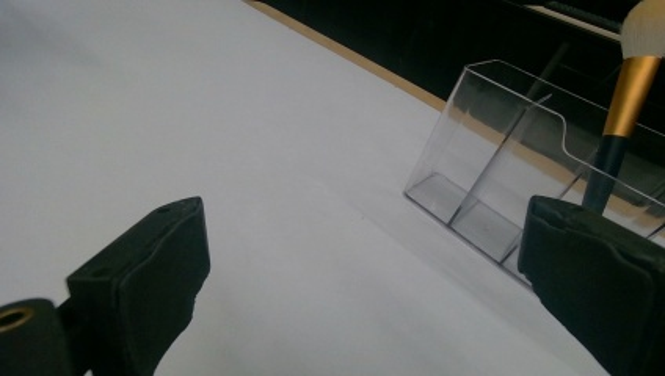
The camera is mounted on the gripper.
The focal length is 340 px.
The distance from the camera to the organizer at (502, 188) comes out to 20.7 centimetres.
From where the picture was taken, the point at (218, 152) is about 24.3 centimetres away.
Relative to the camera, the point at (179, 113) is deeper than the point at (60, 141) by 5.5 centimetres.
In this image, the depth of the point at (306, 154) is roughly 26.9 centimetres.
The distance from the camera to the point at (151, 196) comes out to 19.7 centimetres.
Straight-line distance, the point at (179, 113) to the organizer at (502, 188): 23.9 centimetres.
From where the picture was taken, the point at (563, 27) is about 89.4 centimetres away.
